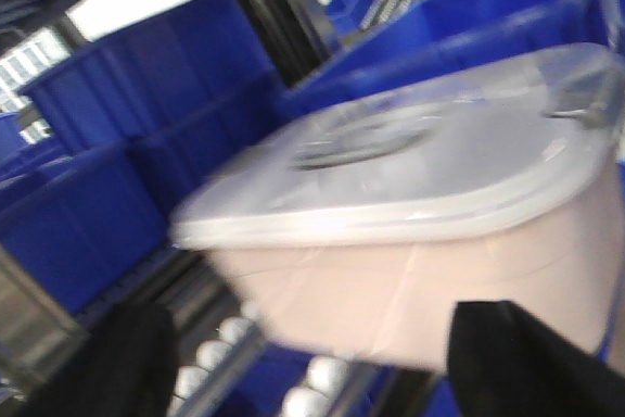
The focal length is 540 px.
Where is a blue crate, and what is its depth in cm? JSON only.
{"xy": [132, 83], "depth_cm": 75.6}
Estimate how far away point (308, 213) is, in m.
0.33
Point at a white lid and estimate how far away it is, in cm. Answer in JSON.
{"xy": [527, 156], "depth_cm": 27.0}
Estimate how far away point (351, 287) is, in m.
0.37
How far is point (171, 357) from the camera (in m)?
0.11
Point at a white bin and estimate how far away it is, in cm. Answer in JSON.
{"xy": [407, 202], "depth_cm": 28.5}
